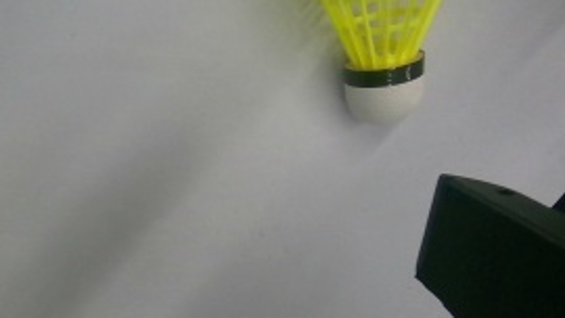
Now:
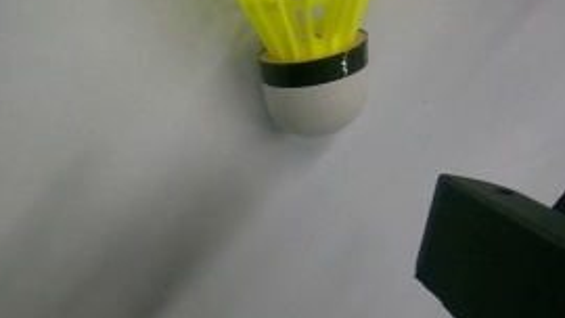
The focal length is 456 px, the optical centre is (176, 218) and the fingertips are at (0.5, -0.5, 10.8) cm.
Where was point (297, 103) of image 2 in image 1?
[369, 100]
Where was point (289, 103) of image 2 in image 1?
[363, 100]
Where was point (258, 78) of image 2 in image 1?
[341, 80]
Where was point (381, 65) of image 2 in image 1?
[434, 75]
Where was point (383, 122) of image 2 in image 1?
[429, 121]
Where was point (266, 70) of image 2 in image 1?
[349, 74]
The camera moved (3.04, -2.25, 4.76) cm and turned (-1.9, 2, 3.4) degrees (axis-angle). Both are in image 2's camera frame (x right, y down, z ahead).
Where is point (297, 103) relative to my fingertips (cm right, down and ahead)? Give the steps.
In image 1: (369, 100)
Lens distortion: small
Corrected for the turn = (369, 100) rotated by (1.9, -2, -3.4) degrees = (345, 75)
Parallax in x = 345 - 297 = 48 px
Pixels from centre = 345 - 176 = 169 px
Depth = (focal length * move right - pixels from centre * move ahead) / parallax = (456 * 3.04 - 169 * 4.76) / 48 = (1386.24 - 804.44) / 48 = 581.8 / 48 = 12.1 cm
Right of the camera = (x - centre x) * depth / focal length = (297 - 176) * 12.1 / 456 = 3.2 cm
Down from the camera = (y - centre y) * depth / focal length = (103 - 218) * 12.1 / 456 = -3.1 cm
Offset = (right, down, depth) - fingertips = (3.2, -3.1, 12.1) - (0.5, -0.5, 10.8) = (2.7, -2.6, 1.3) cm
Between the fingers? no
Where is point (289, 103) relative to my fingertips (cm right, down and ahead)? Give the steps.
In image 1: (363, 100)
Lens distortion: small
Corrected for the turn = (363, 100) rotated by (1.9, -2, -3.4) degrees = (339, 75)
Parallax in x = 339 - 289 = 50 px
Pixels from centre = 339 - 176 = 163 px
Depth = (focal length * move right - pixels from centre * move ahead) / parallax = (456 * 3.04 - 163 * 4.76) / 50 = (1386.24 - 775.88) / 50 = 610.36 / 50 = 12.2 cm
Right of the camera = (x - centre x) * depth / focal length = (289 - 176) * 12.2 / 456 = 3.0 cm
Down from the camera = (y - centre y) * depth / focal length = (103 - 218) * 12.2 / 456 = -3.1 cm
Offset = (right, down, depth) - fingertips = (3.0, -3.1, 12.2) - (0.5, -0.5, 10.8) = (2.5, -2.6, 1.4) cm
Between the fingers? no
